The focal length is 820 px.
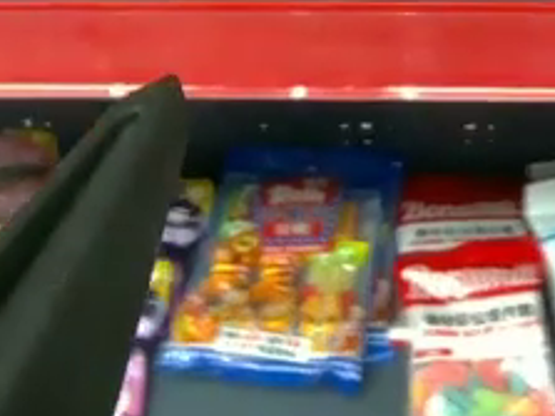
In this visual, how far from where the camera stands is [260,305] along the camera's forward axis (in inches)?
27.38

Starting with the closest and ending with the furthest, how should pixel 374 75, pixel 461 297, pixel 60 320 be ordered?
1. pixel 60 320
2. pixel 374 75
3. pixel 461 297

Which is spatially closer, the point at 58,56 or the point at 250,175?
the point at 58,56

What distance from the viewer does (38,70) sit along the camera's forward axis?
1.184 feet

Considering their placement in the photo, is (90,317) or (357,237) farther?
(357,237)

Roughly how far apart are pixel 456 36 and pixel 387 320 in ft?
1.329

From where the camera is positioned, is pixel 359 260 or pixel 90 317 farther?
pixel 359 260

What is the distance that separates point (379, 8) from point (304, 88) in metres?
0.045

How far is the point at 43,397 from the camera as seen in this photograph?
87mm

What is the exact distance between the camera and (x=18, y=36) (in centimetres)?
35.6

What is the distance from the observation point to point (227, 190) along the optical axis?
2.556 feet

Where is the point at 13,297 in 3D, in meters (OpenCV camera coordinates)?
(-0.027, 0.009, 0.094)

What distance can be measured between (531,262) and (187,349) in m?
0.285

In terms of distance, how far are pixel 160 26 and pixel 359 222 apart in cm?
42.2

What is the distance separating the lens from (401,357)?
66.8 cm

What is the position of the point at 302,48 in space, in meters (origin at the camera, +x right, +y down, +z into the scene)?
(0.010, -0.064, 0.331)

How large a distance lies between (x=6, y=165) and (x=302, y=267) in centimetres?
34.4

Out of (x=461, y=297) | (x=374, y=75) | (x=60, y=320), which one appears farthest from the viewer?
(x=461, y=297)

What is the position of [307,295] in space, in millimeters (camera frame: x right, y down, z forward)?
(27, 72, 695)

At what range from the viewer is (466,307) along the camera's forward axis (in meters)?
0.652

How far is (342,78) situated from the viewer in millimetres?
332

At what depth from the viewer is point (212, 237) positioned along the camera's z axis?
2.445ft

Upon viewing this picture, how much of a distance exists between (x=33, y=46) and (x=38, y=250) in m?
0.276
